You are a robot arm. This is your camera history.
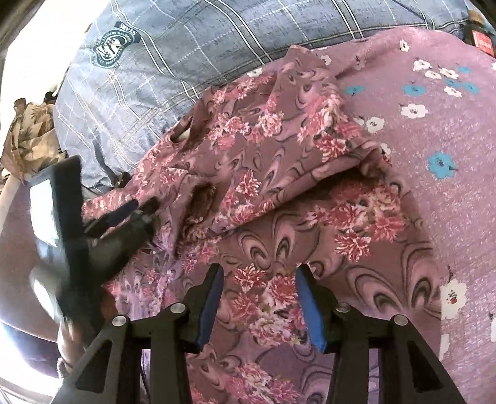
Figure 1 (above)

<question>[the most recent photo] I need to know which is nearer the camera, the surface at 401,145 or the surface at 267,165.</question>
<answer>surface at 401,145</answer>
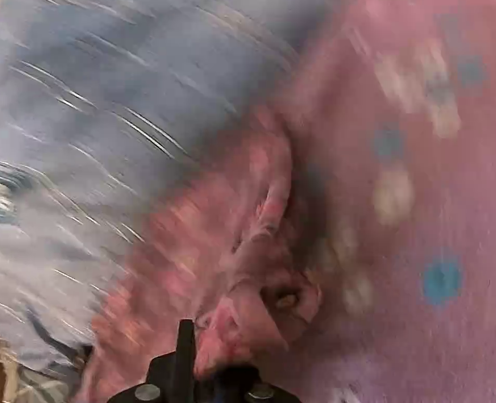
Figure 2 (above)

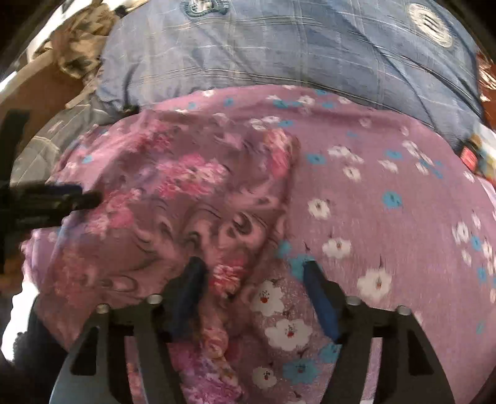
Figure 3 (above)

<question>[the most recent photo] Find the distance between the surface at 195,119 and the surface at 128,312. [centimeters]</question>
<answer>22.2</answer>
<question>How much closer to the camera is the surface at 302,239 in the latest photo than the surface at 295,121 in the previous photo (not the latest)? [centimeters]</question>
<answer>11.9</answer>
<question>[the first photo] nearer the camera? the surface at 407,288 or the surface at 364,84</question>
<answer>surface at 407,288</answer>
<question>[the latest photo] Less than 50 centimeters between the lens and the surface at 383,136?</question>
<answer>yep</answer>
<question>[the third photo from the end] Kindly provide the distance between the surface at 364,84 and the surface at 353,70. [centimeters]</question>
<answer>3.6</answer>
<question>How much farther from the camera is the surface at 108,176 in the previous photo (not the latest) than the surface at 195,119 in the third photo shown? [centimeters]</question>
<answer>16.3</answer>
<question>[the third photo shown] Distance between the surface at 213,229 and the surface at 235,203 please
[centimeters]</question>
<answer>2.7</answer>
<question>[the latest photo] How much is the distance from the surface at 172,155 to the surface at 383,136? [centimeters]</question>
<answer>30.3</answer>
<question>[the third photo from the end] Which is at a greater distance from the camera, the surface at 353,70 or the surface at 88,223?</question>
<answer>surface at 88,223</answer>
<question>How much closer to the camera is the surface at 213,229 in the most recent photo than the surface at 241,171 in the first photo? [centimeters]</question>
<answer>4.8</answer>
